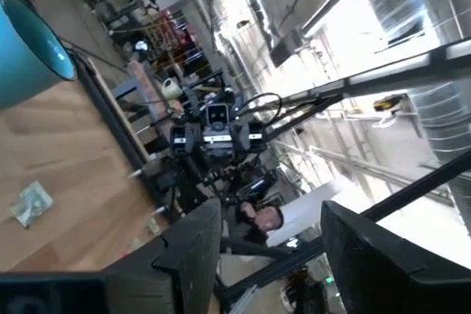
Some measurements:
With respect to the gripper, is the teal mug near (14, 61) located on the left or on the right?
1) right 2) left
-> 2)
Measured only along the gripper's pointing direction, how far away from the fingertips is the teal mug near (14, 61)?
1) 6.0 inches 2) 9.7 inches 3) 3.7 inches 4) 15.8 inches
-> 2)
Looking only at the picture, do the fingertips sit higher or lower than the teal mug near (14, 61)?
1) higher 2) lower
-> 2)
